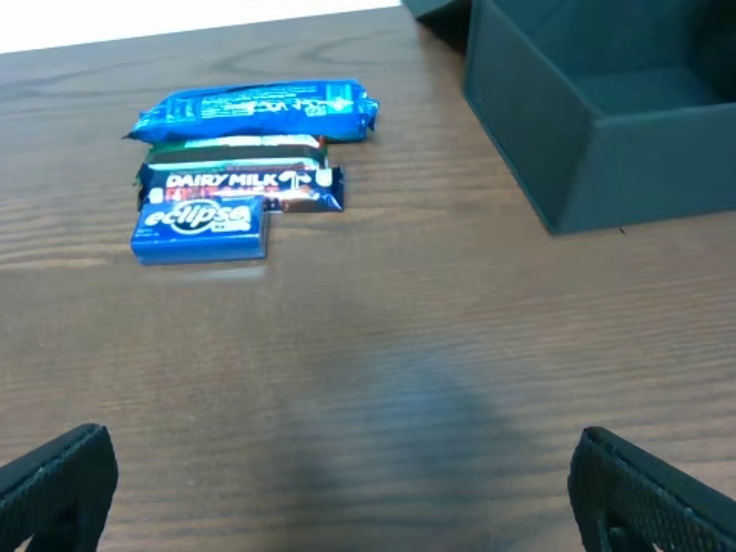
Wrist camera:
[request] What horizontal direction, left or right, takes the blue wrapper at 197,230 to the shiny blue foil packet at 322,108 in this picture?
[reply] Right
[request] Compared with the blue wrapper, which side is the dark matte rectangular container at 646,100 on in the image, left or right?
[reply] Right
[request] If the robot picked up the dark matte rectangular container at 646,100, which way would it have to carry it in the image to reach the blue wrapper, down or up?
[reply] Down
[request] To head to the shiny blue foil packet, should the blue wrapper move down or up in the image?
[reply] Up
